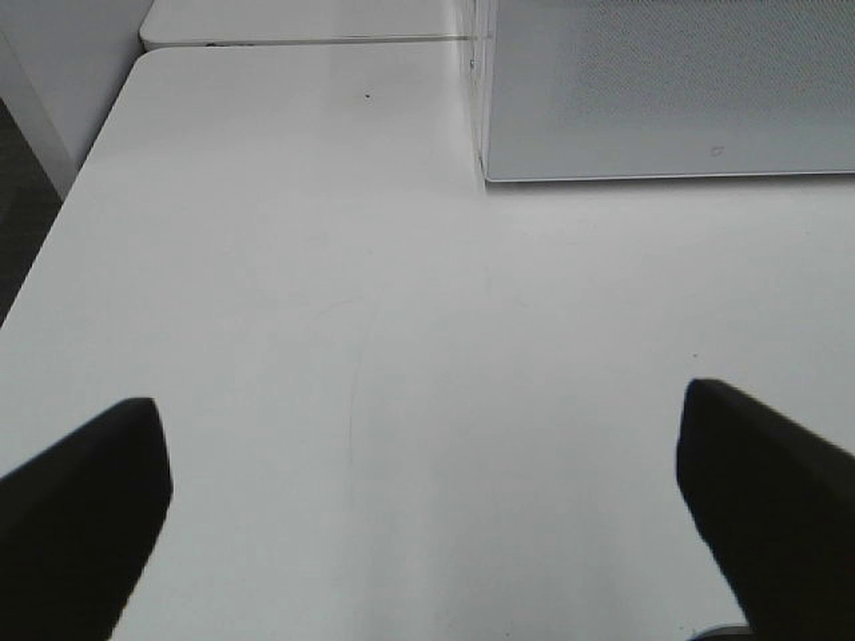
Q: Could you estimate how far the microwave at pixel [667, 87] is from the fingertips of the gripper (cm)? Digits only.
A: 41.9
